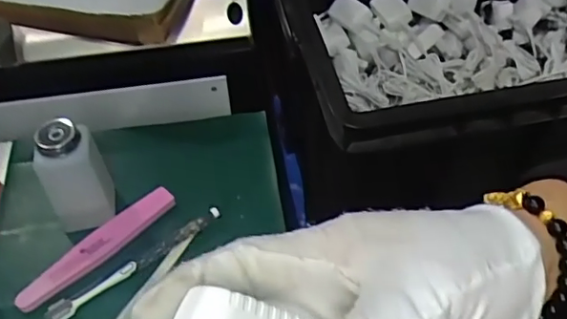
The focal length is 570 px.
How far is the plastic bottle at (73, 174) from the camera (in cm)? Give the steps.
Edges: (48, 121), (98, 226)
Real size ≈ 11.4 cm
Size in the image = sqrt((98 - 48)^2 + (226 - 121)^2) = 116 px
Distance = focal length * real size / size in the image = 570 * 11.4 / 116 = 56.0 cm
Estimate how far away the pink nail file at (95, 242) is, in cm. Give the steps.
Edges: (17, 307), (170, 193)
Real size ≈ 18.9 cm
Size in the image = sqrt((170 - 17)^2 + (307 - 193)^2) = 191 px
Distance = focal length * real size / size in the image = 570 * 18.9 / 191 = 56.4 cm
